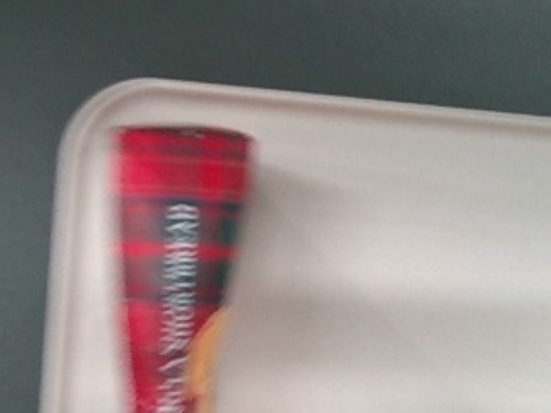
which farther the cream-white tray at (470, 334) or the red cookie box at (179, 317) ... the cream-white tray
depth reading for the spot at pixel (129, 111) ... 30.4cm
Distance (the cream-white tray at (470, 334), the red cookie box at (179, 317)) ... 17.8cm
the spot at pixel (387, 338) depth estimate ... 32.9cm
